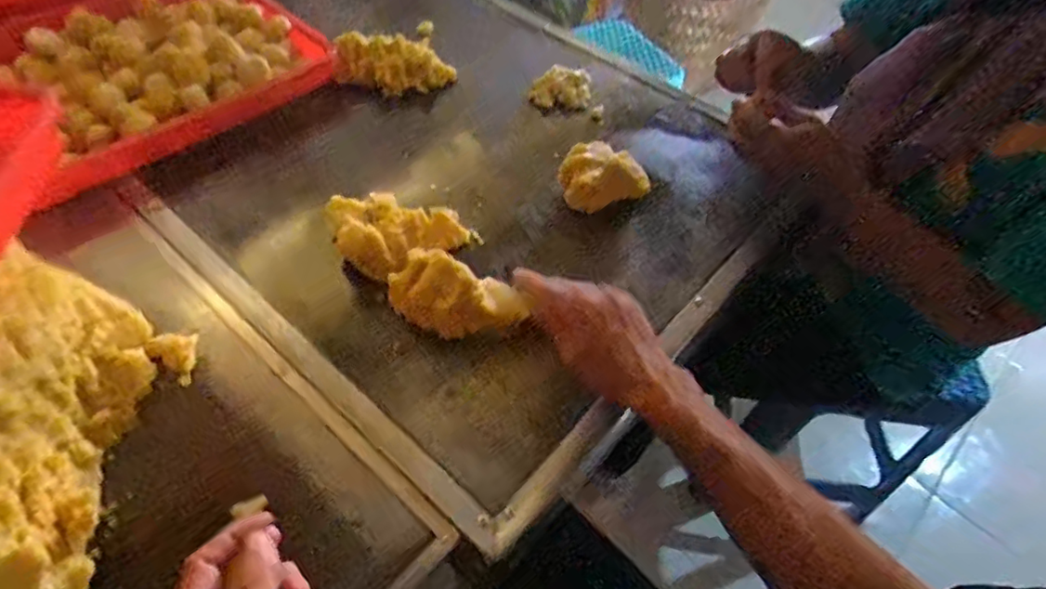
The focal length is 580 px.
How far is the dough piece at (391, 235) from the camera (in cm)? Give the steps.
Endpoints: (332, 237), (480, 237)
Physical span ≈ 14.6 cm
Apparent span = 480 − 332 = 148 px
Distance = focal length × physical span / apparent span = 580 × 14.6 / 148 = 57.2 cm
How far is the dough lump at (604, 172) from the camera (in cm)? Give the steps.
Endpoints: (557, 178), (649, 178)
Physical span ≈ 10.4 cm
Apparent span = 649 − 557 = 92 px
Distance = focal length × physical span / apparent span = 580 × 10.4 / 92 = 65.6 cm
